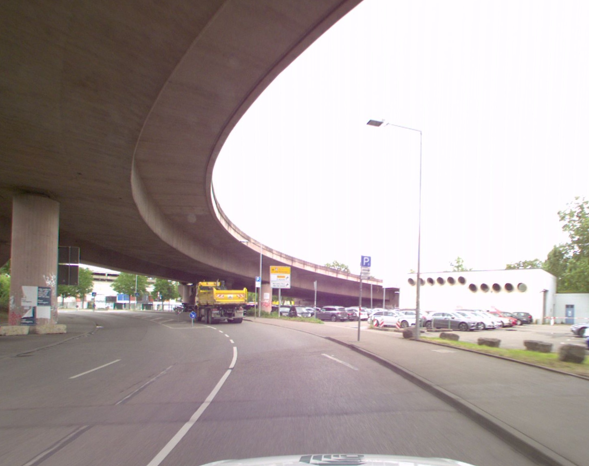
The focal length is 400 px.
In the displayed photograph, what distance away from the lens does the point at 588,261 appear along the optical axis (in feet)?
167

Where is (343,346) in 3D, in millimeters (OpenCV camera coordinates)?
(1807, 4038, 13749)

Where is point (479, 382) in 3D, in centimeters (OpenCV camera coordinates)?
(328, 258, 642)

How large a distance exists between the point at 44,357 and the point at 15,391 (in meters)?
6.22

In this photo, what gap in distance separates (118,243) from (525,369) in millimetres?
33823

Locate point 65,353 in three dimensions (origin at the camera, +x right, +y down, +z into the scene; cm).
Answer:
(-807, 424, 1418)

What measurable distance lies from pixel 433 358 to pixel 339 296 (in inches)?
2641

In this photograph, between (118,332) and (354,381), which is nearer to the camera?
(354,381)

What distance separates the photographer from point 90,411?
586cm

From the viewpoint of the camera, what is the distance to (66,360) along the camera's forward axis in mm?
12056

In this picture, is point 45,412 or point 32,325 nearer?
point 45,412

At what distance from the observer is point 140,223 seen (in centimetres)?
2706

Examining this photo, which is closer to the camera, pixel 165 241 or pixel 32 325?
pixel 32 325

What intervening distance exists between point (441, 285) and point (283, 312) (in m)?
26.8

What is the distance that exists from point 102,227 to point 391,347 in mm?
24326

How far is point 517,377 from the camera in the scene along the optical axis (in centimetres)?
682

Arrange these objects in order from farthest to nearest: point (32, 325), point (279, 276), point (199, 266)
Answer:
point (199, 266), point (279, 276), point (32, 325)

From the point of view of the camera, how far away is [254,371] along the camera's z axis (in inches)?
359

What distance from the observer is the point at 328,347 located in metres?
13.6

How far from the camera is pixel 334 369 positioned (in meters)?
8.91

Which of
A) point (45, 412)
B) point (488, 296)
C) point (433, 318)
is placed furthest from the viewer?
point (488, 296)

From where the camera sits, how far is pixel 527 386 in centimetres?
594

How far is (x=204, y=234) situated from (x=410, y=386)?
3369cm
